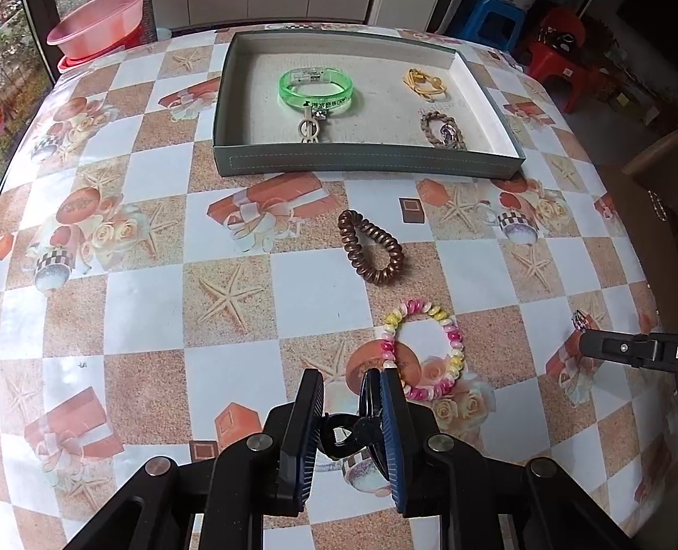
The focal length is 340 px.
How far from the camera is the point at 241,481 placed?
0.060 m

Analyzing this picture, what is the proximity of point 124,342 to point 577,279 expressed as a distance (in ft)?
1.343

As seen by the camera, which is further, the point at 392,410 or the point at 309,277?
the point at 309,277

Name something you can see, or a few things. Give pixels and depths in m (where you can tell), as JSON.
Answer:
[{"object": "grey tray", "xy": [364, 157], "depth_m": 0.270}, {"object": "small black hair clip", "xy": [348, 429]}, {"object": "brown spiral hair tie", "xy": [370, 254]}, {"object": "patterned checked cloth", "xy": [130, 301], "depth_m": 0.214}, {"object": "multicoloured spiral bracelet", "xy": [421, 348]}, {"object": "braided bracelet", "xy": [442, 129]}]

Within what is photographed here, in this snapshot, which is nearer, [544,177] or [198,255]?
[198,255]

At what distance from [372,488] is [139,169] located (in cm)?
32.3

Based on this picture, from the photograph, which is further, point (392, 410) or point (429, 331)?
point (429, 331)

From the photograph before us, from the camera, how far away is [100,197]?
24.5cm

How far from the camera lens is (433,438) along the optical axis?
7.5cm

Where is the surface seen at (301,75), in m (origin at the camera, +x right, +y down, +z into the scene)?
(-0.042, -0.215, 0.314)

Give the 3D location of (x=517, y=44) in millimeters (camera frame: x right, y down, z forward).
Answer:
(975, -1315, 1353)

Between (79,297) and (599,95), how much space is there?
2923mm

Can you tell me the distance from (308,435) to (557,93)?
2.295m

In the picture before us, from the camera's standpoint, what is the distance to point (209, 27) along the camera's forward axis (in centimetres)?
127.1

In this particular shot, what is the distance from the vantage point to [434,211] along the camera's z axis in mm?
284

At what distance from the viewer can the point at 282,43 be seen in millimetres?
337

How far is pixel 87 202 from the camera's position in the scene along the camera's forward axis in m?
0.241

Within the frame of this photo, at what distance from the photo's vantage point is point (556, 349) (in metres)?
0.248
